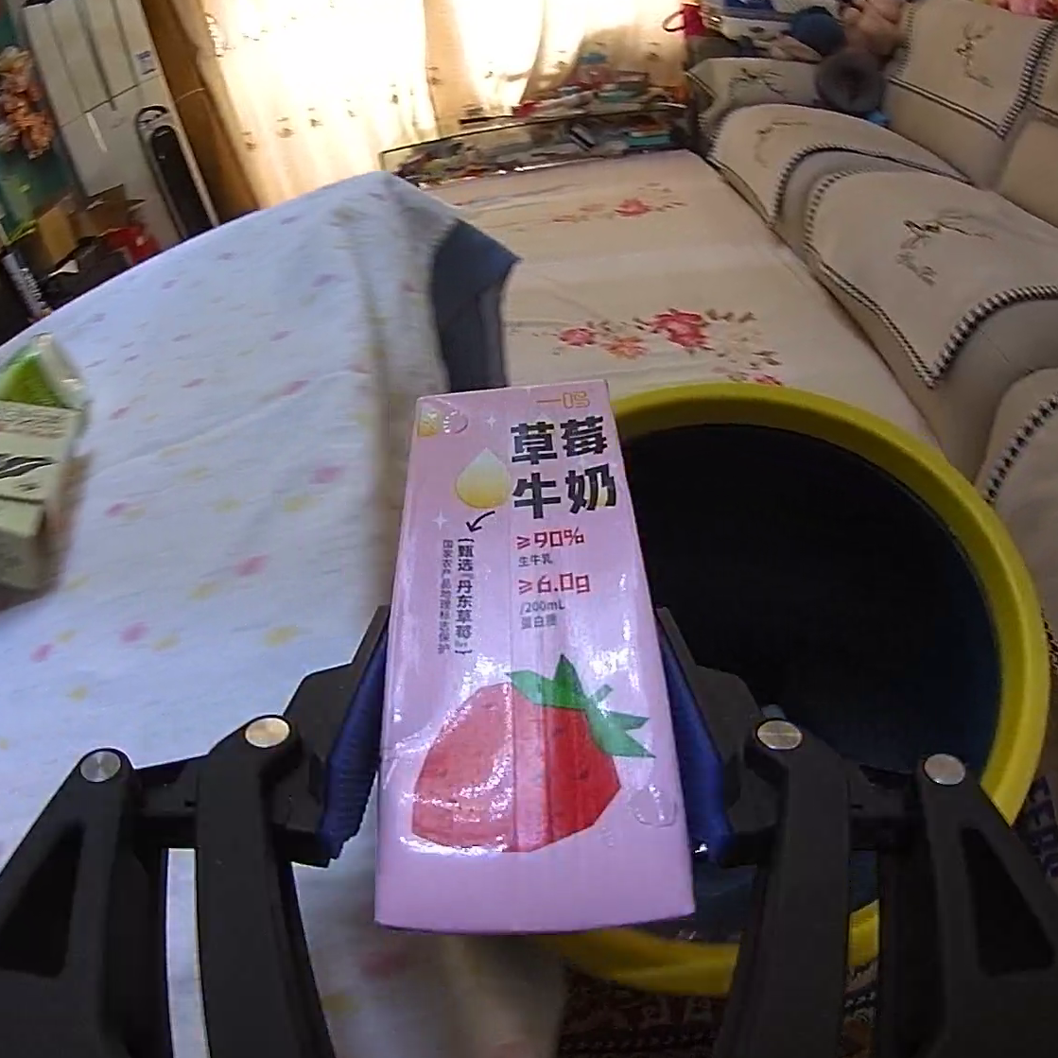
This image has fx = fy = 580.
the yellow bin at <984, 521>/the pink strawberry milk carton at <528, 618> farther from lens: The yellow bin.
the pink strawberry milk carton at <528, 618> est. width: 5.0 centimetres.
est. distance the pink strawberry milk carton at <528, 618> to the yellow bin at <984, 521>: 19.1 centimetres.
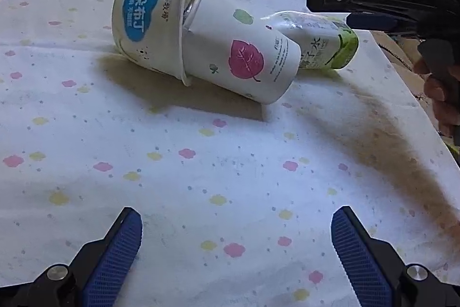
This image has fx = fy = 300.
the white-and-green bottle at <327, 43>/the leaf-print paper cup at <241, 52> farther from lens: The white-and-green bottle.
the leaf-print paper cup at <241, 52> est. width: 4.9 centimetres.
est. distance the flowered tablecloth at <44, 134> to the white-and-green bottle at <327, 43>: 26.5 centimetres.
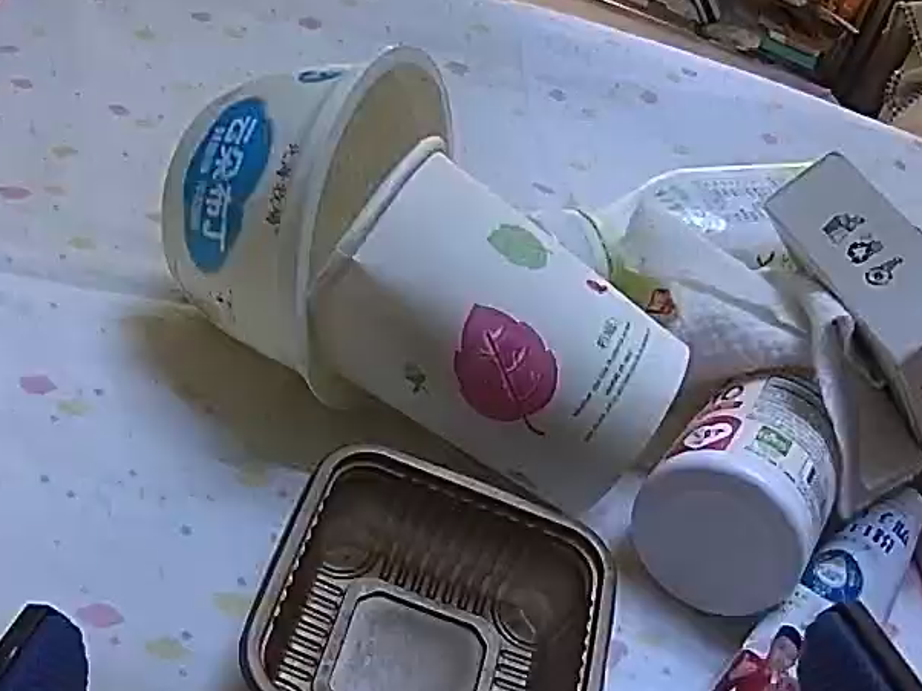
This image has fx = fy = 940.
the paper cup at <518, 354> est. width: 5.4 centimetres.
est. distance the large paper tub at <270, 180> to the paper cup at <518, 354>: 6.9 centimetres.
